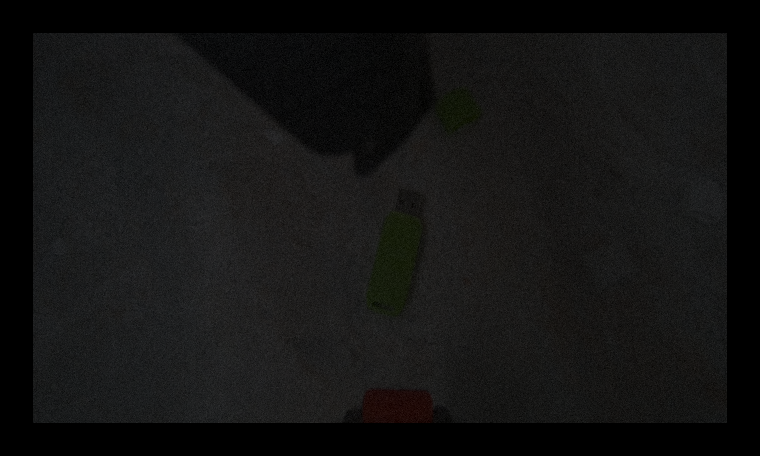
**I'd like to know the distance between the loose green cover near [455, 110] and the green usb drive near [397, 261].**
about 0.080 metres

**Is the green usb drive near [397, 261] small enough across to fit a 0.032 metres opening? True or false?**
true

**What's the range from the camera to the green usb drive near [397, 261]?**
about 0.169 metres

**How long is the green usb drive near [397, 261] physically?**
about 0.058 metres

